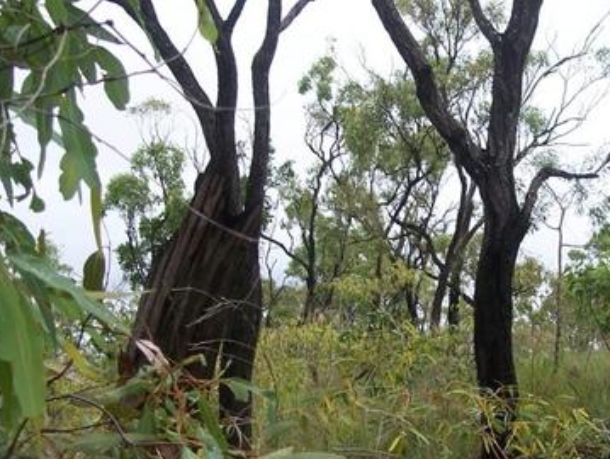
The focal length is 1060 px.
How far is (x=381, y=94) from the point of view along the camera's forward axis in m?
16.8

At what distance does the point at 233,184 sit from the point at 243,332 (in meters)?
0.65

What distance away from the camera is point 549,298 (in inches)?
353

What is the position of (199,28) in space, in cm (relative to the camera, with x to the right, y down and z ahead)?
(-12, -23, 121)

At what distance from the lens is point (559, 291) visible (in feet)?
25.9

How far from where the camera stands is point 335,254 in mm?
20081

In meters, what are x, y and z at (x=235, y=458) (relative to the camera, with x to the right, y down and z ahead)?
(-0.10, 0.35, 1.62)

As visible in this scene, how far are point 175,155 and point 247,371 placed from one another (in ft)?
42.4

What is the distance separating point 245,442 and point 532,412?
160cm

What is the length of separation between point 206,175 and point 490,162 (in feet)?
4.02

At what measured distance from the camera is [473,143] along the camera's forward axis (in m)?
4.54

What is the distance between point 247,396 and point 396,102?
15273 mm

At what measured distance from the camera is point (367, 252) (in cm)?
1849

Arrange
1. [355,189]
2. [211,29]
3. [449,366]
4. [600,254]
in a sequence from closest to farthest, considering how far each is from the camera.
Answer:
1. [211,29]
2. [449,366]
3. [600,254]
4. [355,189]

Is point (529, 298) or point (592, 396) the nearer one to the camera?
point (592, 396)

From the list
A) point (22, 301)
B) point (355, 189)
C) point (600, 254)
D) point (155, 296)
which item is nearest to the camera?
point (22, 301)

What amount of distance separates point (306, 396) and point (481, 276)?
3.08 ft

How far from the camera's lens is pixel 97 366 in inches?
82.9

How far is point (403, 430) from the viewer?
3135mm

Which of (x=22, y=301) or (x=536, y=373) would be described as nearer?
(x=22, y=301)

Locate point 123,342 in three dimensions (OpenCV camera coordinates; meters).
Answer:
(-0.30, 0.19, 1.80)

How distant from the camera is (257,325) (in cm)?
425

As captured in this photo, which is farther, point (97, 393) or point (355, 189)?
point (355, 189)
